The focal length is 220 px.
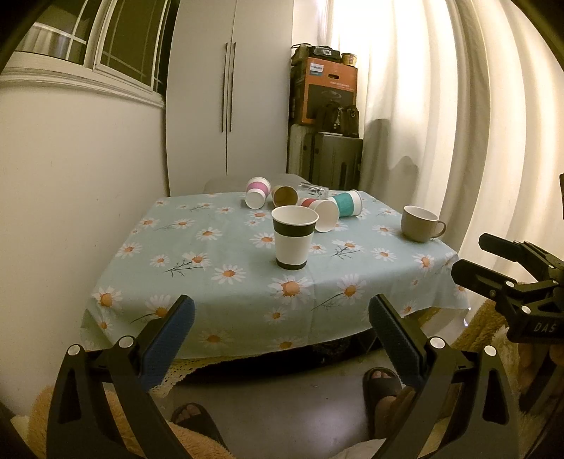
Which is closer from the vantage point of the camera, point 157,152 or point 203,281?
point 203,281

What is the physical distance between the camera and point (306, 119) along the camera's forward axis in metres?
1.397

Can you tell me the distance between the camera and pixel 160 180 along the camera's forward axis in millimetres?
1488

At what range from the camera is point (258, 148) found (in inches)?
65.98

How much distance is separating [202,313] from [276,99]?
5.668 ft

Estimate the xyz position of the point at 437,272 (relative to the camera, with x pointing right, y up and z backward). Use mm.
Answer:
(361, -82, -412)

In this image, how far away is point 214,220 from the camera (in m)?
0.531

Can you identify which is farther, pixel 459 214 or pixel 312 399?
pixel 459 214

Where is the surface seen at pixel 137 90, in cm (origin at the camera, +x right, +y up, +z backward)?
(-82.6, 82.7, -80.8)

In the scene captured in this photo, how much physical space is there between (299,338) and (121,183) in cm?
107.2

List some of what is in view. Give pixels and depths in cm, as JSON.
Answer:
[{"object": "beige mug", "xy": [420, 223], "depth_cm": 44.5}, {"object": "black-banded paper cup", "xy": [294, 238], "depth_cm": 32.9}, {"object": "daisy tablecloth", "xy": [219, 254], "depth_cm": 39.5}]

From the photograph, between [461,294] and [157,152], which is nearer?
[461,294]

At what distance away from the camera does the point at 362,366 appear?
1.928 feet

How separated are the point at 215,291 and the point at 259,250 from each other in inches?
5.27

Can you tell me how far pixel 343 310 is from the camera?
1.199 ft

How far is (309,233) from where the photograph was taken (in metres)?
0.333

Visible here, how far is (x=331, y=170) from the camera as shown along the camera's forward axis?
4.519 ft

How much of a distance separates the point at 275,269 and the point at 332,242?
0.159 m
